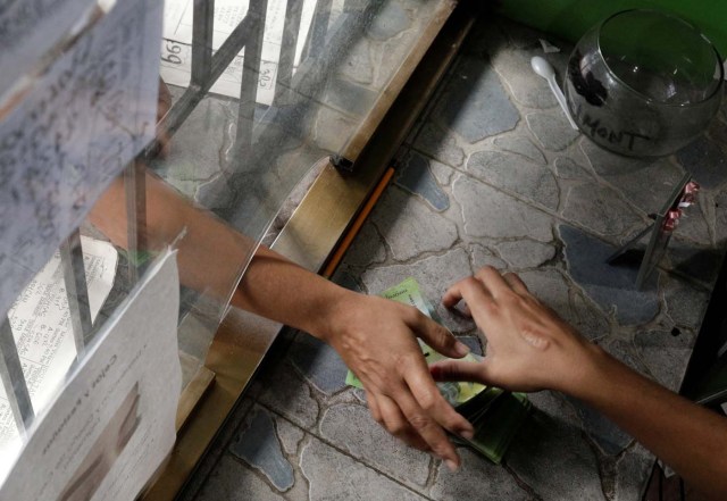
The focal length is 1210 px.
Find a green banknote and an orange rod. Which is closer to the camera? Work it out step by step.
Green banknote: at (466, 394), depth ≈ 94.4 cm
Orange rod: at (357, 224), depth ≈ 106.6 cm
Depths: 94.4 < 106.6
Closer: green banknote
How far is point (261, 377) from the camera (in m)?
0.974
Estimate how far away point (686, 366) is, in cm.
103.7
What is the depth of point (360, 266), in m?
1.049
